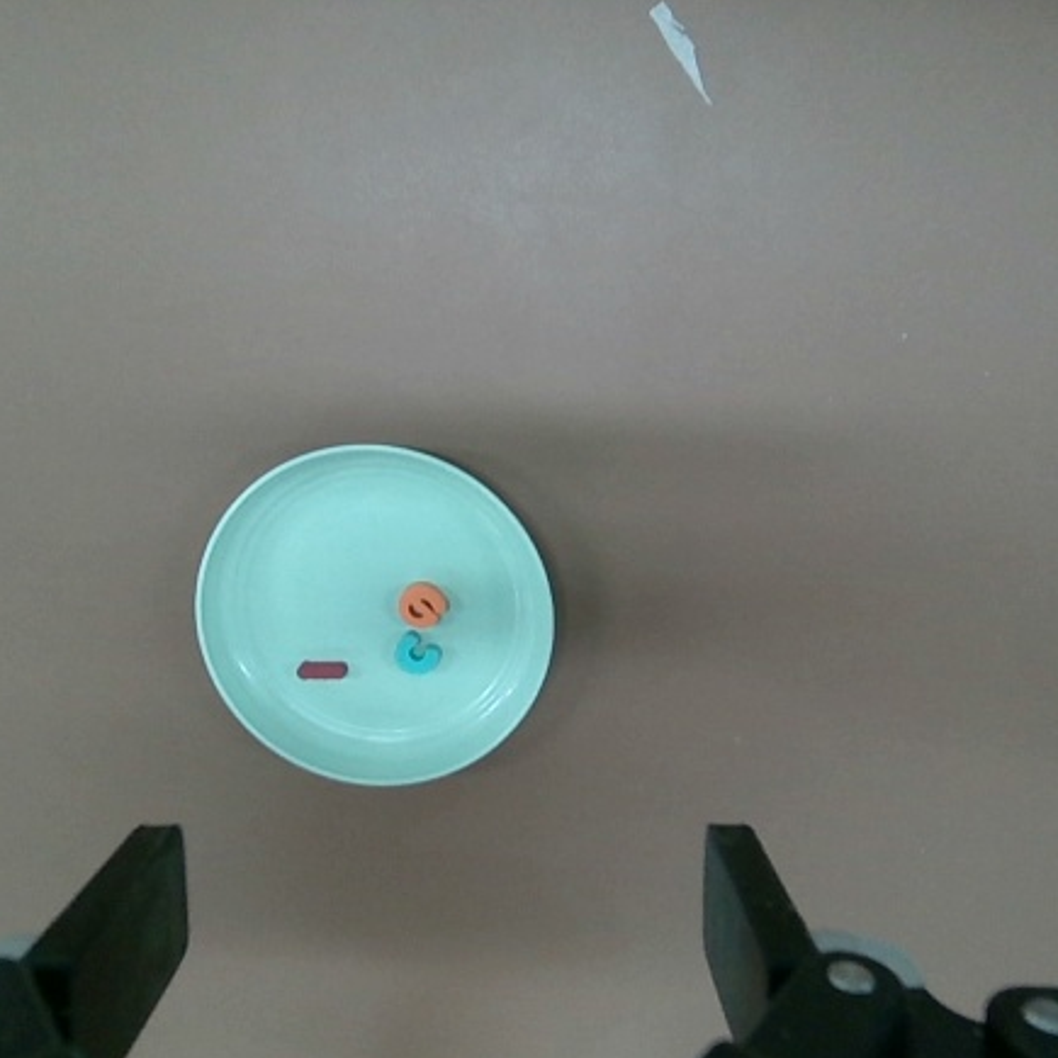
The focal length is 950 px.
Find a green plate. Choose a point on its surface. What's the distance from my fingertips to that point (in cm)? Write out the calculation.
Where the fingertips would meet: at (446, 850), depth ≈ 16.4 cm
Green plate: at (312, 558), depth ≈ 53.0 cm
Forward = object depth - fingertip depth = 53.0 - 16.4 = 36.6 cm
Right of the fingertips ≈ -9.8 cm
Down from the fingertips ≈ -2.6 cm
Straight-line distance = √(forward² + right² + down²) = √(36.6² + (-9.8)² + (-2.6)²) = 38.0 cm
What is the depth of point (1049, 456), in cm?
50.5
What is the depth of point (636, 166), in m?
0.483
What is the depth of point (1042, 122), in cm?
47.0
